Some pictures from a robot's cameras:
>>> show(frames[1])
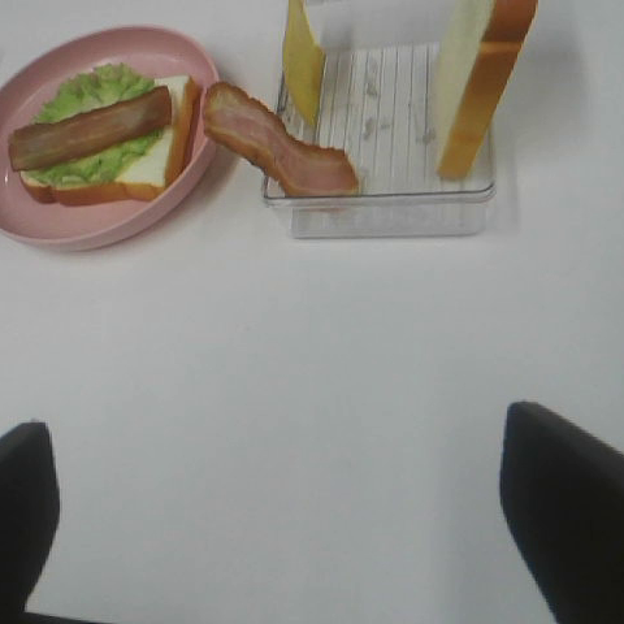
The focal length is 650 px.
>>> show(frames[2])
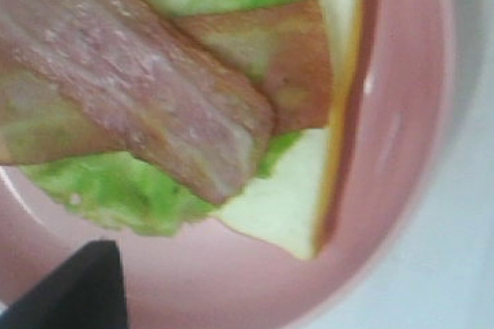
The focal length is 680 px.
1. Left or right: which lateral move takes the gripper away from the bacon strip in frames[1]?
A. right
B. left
A
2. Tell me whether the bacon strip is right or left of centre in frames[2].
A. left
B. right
A
